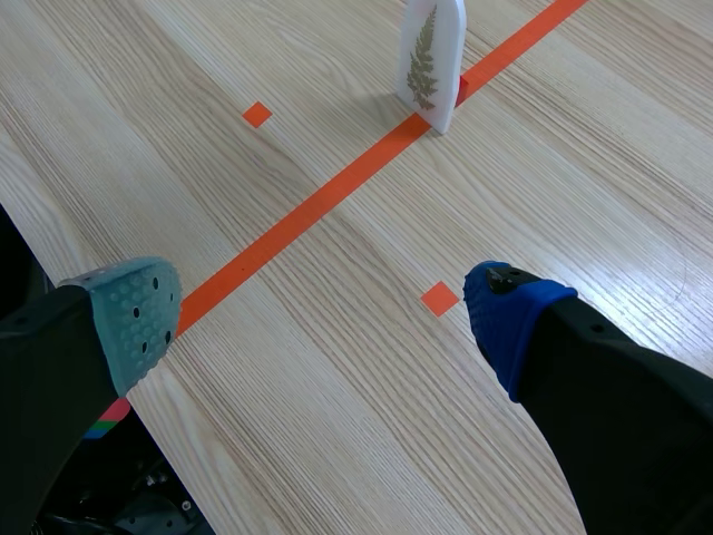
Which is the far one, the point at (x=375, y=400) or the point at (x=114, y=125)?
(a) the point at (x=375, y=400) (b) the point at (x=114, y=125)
b
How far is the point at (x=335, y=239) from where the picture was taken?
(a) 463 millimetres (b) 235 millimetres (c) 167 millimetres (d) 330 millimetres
d
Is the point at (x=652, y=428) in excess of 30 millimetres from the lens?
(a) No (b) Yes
b
